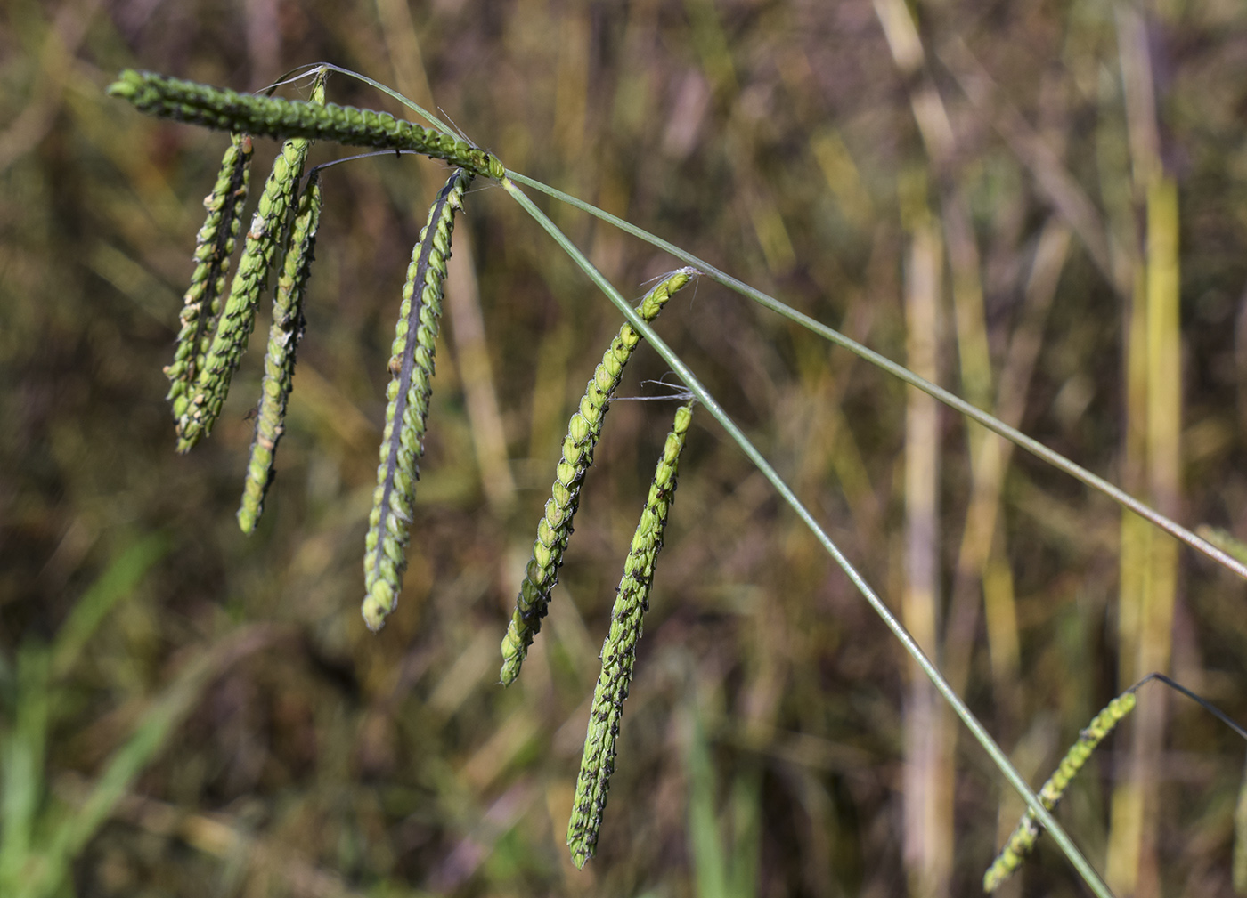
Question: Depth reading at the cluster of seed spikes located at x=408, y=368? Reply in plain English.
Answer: Roughly 18.6 centimeters.

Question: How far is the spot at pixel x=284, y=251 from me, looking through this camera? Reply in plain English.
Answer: Estimated at 21.0 centimeters.

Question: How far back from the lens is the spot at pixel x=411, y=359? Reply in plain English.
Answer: 18.6 centimeters, roughly.

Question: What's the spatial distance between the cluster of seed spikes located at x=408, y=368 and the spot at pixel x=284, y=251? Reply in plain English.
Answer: Around 3.9 centimeters.

